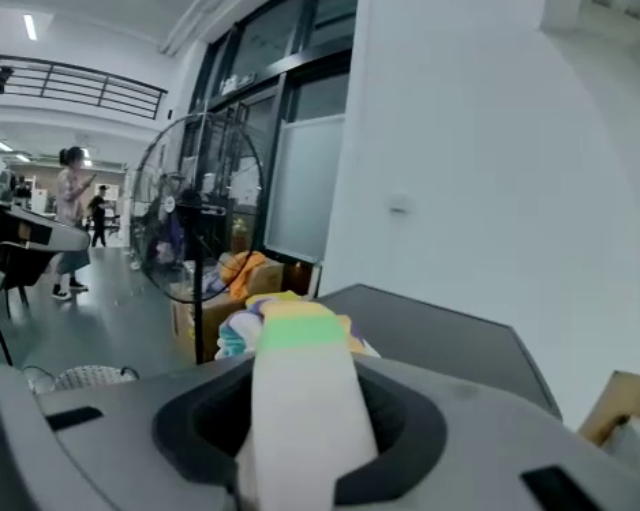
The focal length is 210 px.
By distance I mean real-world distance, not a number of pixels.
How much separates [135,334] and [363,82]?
8.059 ft

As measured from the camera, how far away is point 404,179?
3.188ft

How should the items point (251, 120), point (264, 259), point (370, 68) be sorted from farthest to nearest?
point (251, 120) → point (264, 259) → point (370, 68)

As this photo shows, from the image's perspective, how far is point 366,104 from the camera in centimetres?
103.1

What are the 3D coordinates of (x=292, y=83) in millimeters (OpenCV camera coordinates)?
(-251, -1782, 1751)

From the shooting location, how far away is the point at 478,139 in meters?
0.760

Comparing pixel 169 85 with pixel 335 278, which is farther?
pixel 169 85

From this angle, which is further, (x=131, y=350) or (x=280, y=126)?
(x=280, y=126)

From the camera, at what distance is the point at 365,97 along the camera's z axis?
1027mm

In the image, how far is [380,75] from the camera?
0.961 m

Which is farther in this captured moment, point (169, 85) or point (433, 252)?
point (169, 85)

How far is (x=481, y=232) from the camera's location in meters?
0.803

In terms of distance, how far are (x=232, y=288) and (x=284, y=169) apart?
47.25 inches

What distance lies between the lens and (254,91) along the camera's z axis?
2.009m

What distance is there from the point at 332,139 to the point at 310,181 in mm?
398

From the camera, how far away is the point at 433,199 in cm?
90.7

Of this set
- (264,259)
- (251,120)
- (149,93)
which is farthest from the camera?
(149,93)

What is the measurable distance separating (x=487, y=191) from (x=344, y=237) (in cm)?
75.2

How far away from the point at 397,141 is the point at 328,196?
2.461 feet

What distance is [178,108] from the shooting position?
2.858 m

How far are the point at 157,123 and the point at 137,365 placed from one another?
4.920 meters

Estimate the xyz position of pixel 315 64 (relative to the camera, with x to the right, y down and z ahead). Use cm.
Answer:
(-0.2, -179.5, 152.1)

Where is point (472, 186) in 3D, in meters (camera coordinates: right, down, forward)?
(0.696, -0.307, 0.803)
